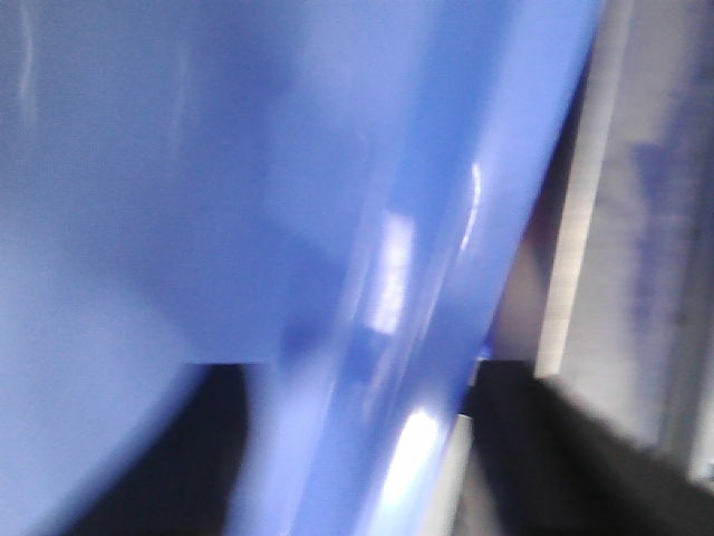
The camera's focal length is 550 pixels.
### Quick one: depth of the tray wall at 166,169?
approximately 13.6 centimetres

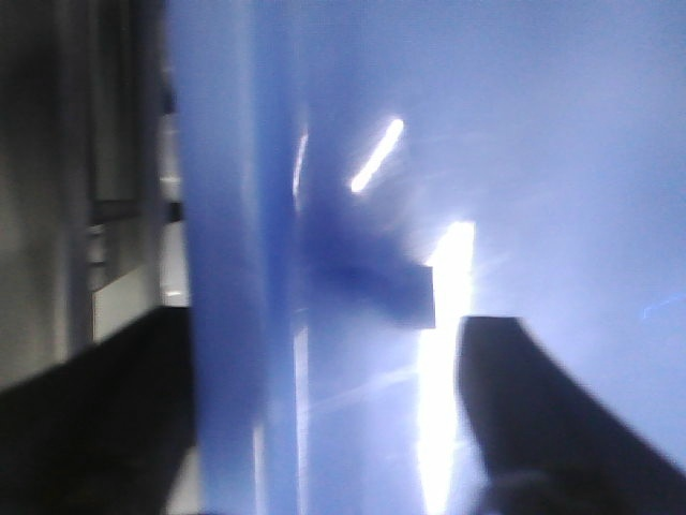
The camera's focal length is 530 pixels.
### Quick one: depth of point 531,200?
approximately 13.7 centimetres

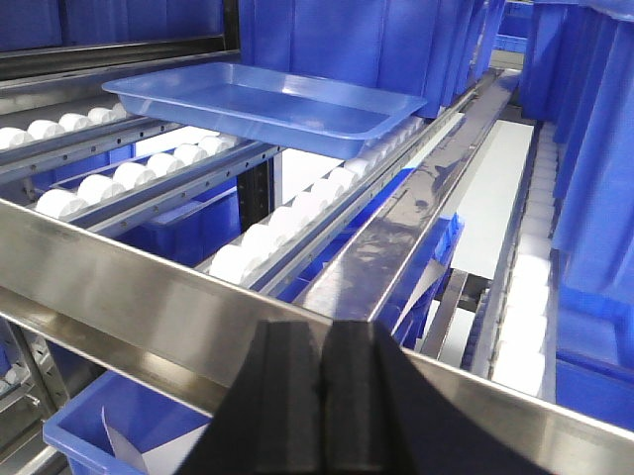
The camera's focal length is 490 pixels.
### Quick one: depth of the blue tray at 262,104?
approximately 65.6 centimetres

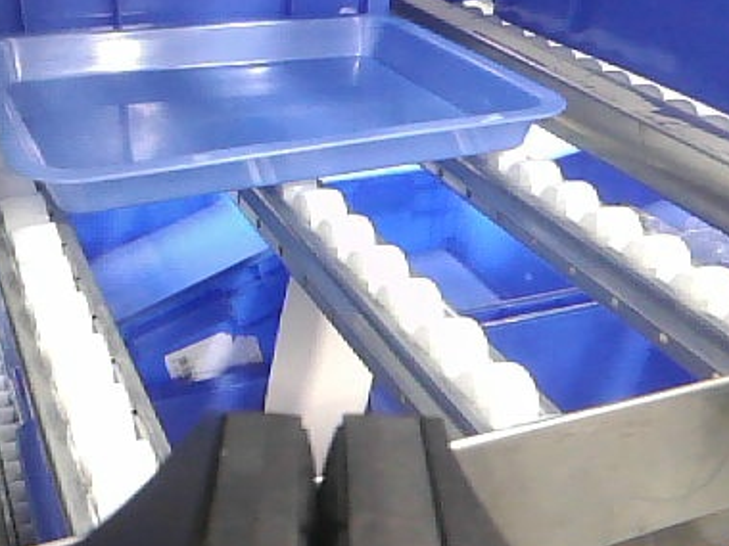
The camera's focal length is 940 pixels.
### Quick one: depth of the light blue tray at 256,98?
approximately 65.5 centimetres

